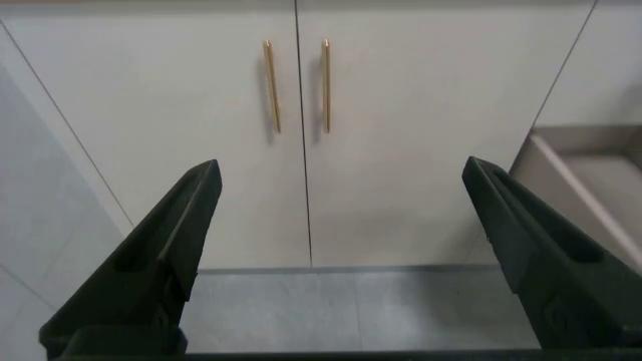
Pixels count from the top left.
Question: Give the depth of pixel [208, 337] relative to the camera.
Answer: about 82 cm

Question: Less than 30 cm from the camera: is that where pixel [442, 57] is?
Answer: no

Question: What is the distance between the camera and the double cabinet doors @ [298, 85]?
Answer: about 49 cm

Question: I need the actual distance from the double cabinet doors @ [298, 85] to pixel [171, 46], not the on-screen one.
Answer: about 18 cm

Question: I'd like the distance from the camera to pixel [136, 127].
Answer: about 53 cm

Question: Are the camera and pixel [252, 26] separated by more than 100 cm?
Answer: no

